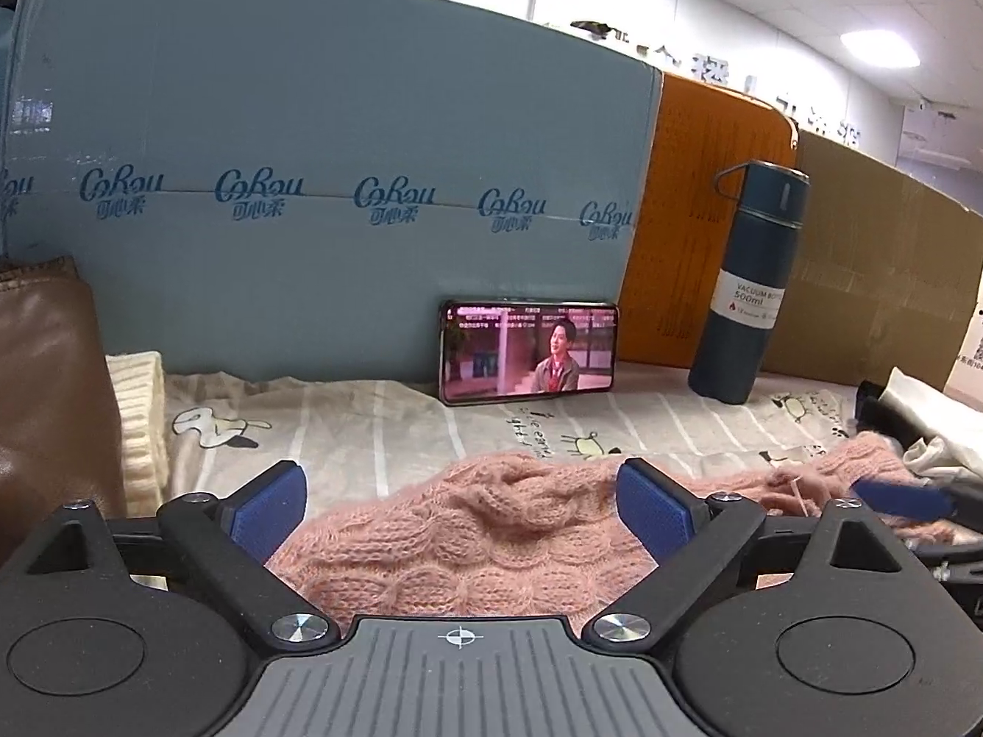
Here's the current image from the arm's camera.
Q1. Would you mind estimating how wide the phone is?
A1. 2.8 inches

Q2. Compare the phone with the orange box located at 704,224: which one is closer to the camera?
A2. the phone

Q3. Please determine how far apart the phone located at 527,357 and the blue-grey carton located at 329,180 are.
A3. 7.6 inches

Q4. Estimate the distance from the camera to the blue-grey carton.
A4. 12.6 inches

Q5. Can you tell how far the printed bedsheet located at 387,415 is from the camera?
A5. 13.4 inches

Q6. Between the dark flask and the brown cardboard box located at 887,268, which is at greater depth?
A6. the brown cardboard box

Q7. Estimate depth: the pink knitted sweater.
A7. 7.6 inches

